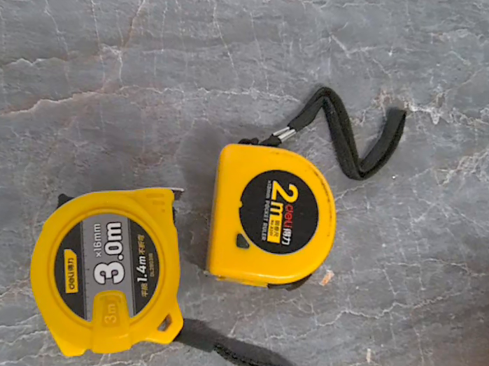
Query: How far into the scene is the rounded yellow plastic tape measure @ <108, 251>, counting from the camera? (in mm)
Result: about 182 mm
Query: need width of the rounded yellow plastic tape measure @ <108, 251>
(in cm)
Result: about 5.7 cm
